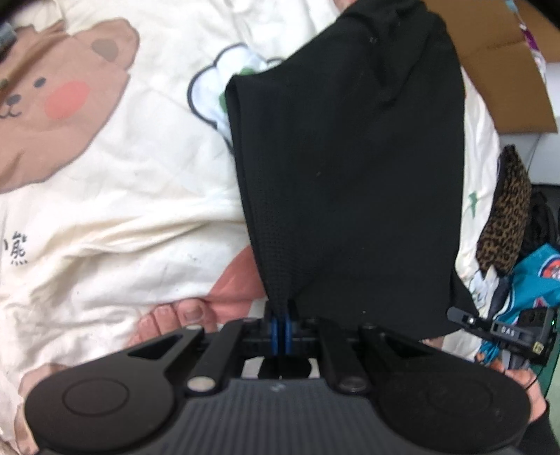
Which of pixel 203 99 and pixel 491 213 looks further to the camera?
pixel 491 213

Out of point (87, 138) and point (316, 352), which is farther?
point (87, 138)

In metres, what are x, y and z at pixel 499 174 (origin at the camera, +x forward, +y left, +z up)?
(0.404, -0.481, 0.164)

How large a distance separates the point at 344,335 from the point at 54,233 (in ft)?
0.574

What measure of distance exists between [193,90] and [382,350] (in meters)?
0.191

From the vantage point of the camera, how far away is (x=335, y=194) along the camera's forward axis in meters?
0.206

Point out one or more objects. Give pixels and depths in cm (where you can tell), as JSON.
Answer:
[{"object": "cream bear-print blanket", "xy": [116, 195], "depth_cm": 14.1}, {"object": "cardboard box", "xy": [500, 70]}, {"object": "black garment", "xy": [350, 157], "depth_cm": 20.6}]

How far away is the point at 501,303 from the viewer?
0.511 metres

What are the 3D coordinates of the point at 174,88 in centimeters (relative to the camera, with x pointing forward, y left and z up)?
(14.9, 7.4, 11.3)

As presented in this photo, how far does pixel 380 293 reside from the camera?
0.759 feet

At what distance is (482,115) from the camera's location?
388 mm

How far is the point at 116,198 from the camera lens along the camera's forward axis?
5.56 inches

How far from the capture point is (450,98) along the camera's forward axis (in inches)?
10.16

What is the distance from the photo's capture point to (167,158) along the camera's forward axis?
0.153 m

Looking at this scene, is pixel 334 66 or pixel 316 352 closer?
pixel 316 352

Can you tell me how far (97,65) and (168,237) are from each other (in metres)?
0.143

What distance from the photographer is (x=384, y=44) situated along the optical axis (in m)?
0.204

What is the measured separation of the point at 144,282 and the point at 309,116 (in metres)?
0.165
